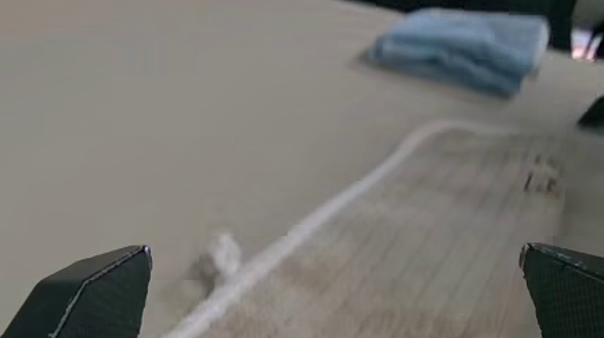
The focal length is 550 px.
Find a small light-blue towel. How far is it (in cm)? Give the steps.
Location: (483, 51)
Endpoints: (374, 42), (541, 59)
Span in the image = √((541 - 374)² + (59 - 42)²) = 168 px
Real span ≈ 15.4 cm
Distance = focal length · real span / span in the image = 550 · 15.4 / 168 = 50.4 cm
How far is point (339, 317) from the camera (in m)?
0.215
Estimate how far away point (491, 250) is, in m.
0.266
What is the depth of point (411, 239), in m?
0.269
